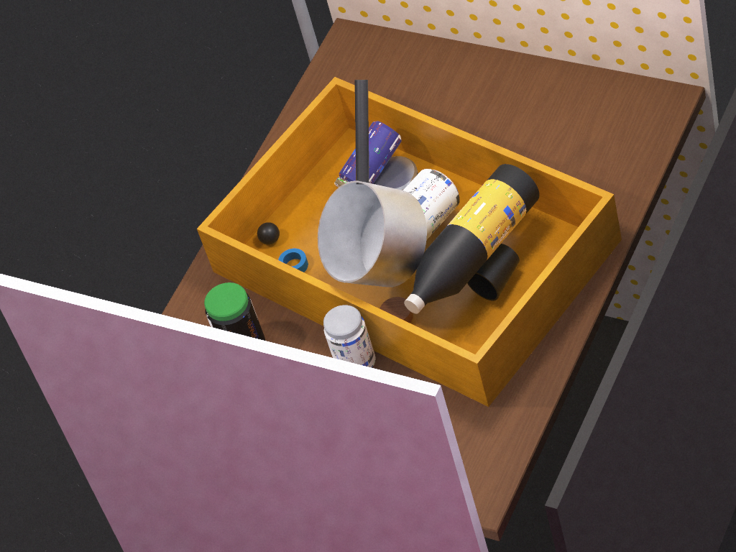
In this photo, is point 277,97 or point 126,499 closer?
point 126,499

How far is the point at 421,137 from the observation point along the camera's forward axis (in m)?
4.173

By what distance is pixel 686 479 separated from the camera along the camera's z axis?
418.4cm

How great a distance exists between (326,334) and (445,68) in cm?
70.7

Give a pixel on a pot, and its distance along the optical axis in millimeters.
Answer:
[370,221], 3999 millimeters

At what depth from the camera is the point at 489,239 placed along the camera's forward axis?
392.2 centimetres

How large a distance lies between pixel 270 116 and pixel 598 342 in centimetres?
104.9

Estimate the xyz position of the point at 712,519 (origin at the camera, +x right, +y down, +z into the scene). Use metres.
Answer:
(0.646, 0.456, 4.418)

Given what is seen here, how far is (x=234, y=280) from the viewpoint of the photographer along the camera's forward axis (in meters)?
4.131

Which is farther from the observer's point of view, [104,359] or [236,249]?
[236,249]

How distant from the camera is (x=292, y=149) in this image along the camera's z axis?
4.192 metres

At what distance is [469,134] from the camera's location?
4.086 metres

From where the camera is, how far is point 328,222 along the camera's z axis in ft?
13.013

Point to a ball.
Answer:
(268,233)

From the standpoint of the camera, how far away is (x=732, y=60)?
5295mm

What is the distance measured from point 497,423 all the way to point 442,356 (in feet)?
0.468

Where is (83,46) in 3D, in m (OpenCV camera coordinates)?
(-0.693, -0.559, 5.736)

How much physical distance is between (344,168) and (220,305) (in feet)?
1.233

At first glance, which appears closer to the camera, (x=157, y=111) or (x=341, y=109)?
(x=341, y=109)
